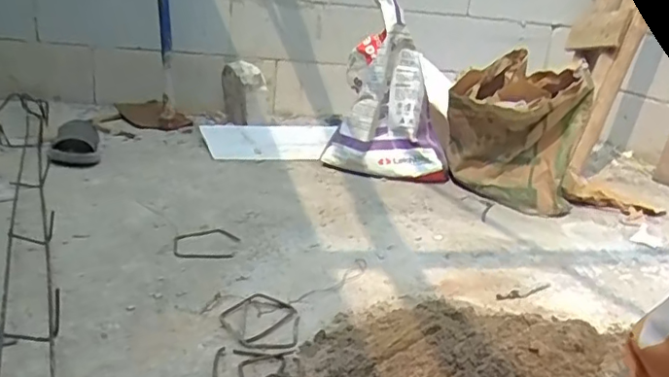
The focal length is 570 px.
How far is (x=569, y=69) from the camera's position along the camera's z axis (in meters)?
1.213

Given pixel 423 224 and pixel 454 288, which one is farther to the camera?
pixel 423 224

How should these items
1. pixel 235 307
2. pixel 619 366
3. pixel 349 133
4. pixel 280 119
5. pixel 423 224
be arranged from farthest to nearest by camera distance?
pixel 280 119 → pixel 349 133 → pixel 423 224 → pixel 235 307 → pixel 619 366

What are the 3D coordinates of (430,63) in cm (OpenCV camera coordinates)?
(35.8, -46.6, 211.1)

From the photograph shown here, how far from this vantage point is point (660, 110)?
6.290 ft

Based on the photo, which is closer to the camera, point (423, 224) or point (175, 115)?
point (423, 224)

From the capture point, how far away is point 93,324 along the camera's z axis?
2.400 ft

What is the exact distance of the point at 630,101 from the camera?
200.0cm

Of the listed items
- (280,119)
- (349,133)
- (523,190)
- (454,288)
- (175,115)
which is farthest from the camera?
(280,119)

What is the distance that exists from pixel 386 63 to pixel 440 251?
55.0cm

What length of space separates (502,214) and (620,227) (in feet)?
0.973

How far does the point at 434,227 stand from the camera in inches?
46.92

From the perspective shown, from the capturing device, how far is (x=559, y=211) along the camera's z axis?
134.6 centimetres

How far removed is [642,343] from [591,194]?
126.5 cm

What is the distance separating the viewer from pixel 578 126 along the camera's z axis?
1270mm

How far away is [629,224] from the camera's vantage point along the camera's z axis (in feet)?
4.423

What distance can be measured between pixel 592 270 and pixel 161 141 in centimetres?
116.2

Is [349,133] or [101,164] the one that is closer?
[101,164]

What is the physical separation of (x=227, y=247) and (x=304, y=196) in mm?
318

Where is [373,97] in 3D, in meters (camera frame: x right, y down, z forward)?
(0.101, -0.232, 1.445)

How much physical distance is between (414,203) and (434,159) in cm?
17.3

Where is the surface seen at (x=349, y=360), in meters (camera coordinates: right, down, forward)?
(0.018, 0.201, 0.657)

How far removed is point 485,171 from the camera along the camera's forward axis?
4.544 ft
